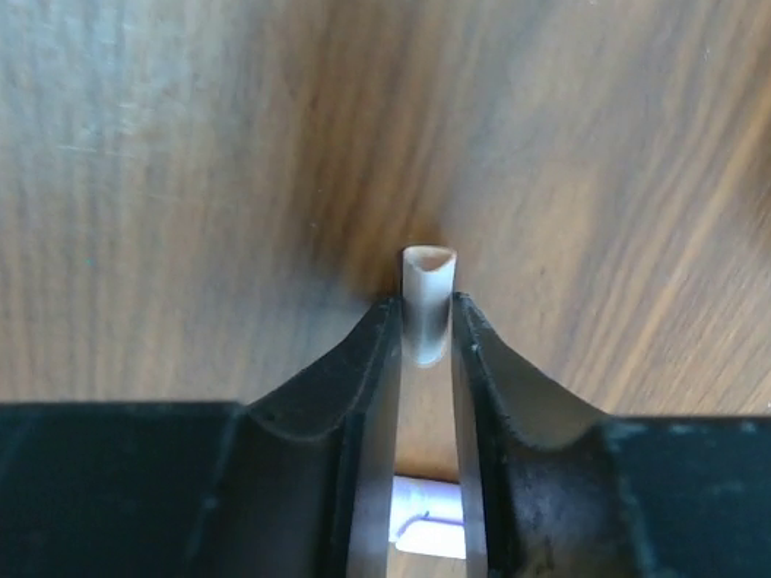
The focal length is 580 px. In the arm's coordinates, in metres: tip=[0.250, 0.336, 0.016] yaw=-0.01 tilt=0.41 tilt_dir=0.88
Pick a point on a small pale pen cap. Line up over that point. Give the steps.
Small pale pen cap: at (427, 294)
Spot straight below the gripper: (423, 305)
Error right in the image ≈ -0.001 m
Error up in the image ≈ 0.008 m
Image right, in the arm's axes = (cos(yaw), sin(yaw)) = (cos(-0.01), sin(-0.01)) = (1.000, -0.010)
Image up, in the arm's axes = (-sin(yaw), cos(yaw)) = (0.010, 1.000)
Move = error right × image right + error up × image up = -0.001 × (1.000, -0.010) + 0.008 × (0.010, 1.000) = (-0.001, 0.008) m
New position = tip + move = (0.250, 0.336) + (-0.001, 0.008) = (0.249, 0.344) m
Length of the move = √((-0.001)² + 0.008²) = 0.008 m
Already lined up (within 0.02 m)? 0.008 < 0.02, so yes
